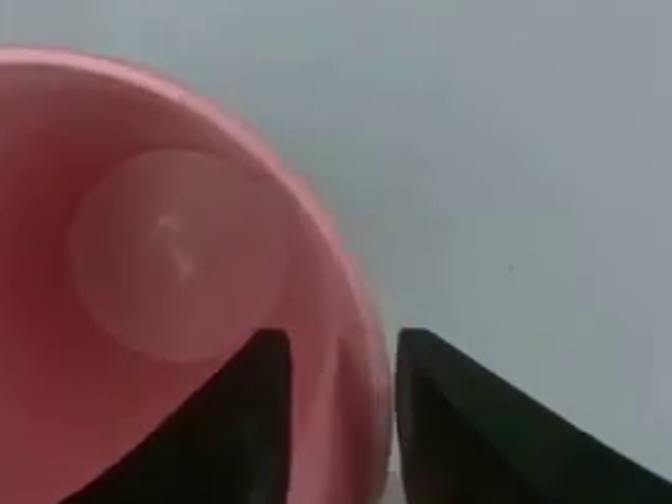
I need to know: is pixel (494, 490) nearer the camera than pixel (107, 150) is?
Yes

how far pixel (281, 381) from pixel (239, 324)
8.2 cm

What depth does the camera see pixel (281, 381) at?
9.0 cm

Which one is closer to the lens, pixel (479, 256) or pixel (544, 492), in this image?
Pixel (544, 492)

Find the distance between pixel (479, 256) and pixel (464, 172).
2.1 cm

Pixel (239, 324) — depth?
17.1 cm

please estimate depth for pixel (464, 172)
19.6 cm

